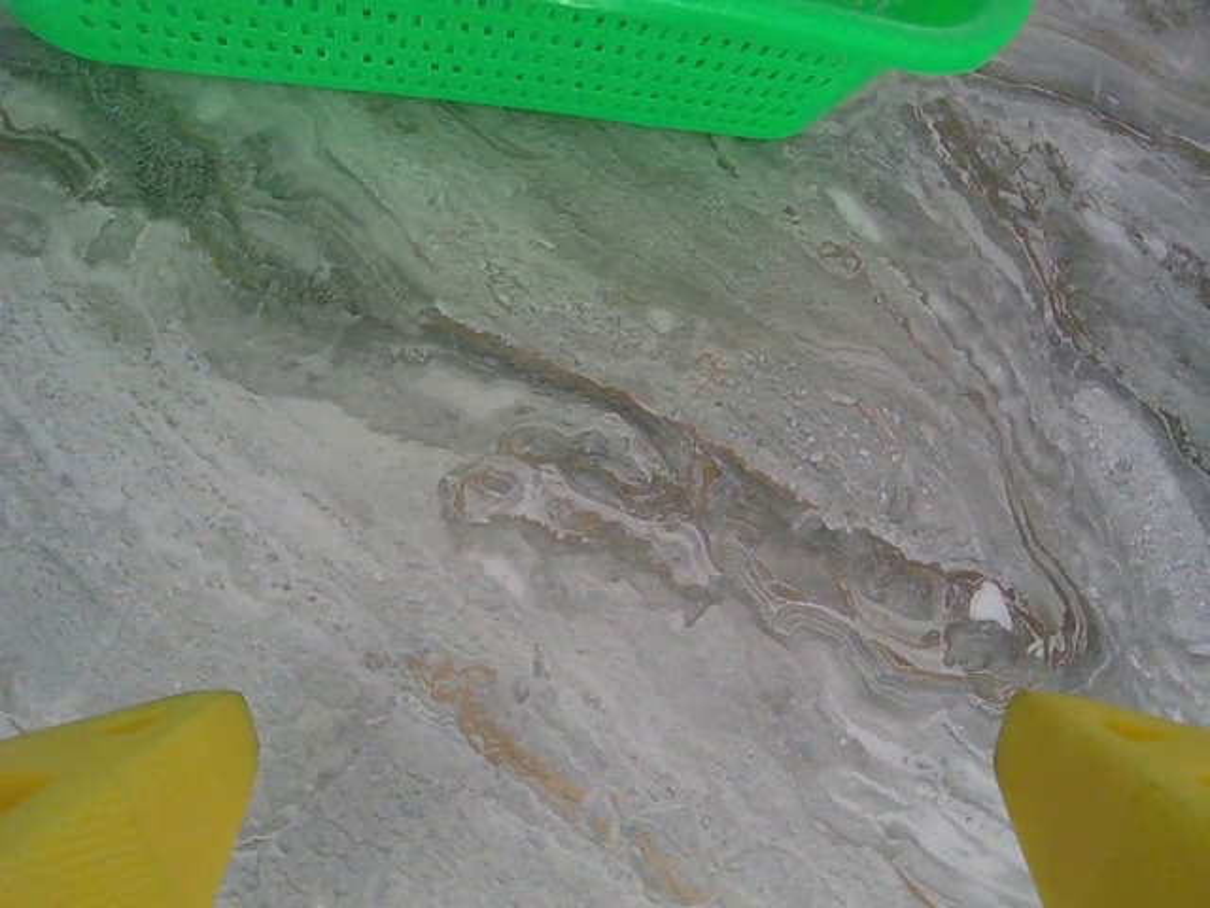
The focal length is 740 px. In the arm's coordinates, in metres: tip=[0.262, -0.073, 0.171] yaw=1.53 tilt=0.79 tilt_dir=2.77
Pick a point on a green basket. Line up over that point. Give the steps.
Green basket: at (532, 46)
Spot straight below the gripper: (472, 700)
Gap right in the image ≈ 0.000 m
Gap up in the image ≈ 0.201 m
Image right, in the arm's axes = (cos(yaw), sin(yaw)) = (cos(1.53), sin(1.53)) = (0.041, 0.999)
Image up, in the arm's axes = (-sin(yaw), cos(yaw)) = (-0.999, 0.041)
Move = gap right × image right + gap up × image up = 0.000 × (0.041, 0.999) + 0.201 × (-0.999, 0.041) = (-0.201, 0.008) m
Target = tip + move = (0.262, -0.073) + (-0.201, 0.008) = (0.061, -0.065) m
Length of the move = √((-0.201)² + 0.008²) = 0.201 m
Already lined up (within 0.02 m)? 0.201 ≥ 0.02, so no
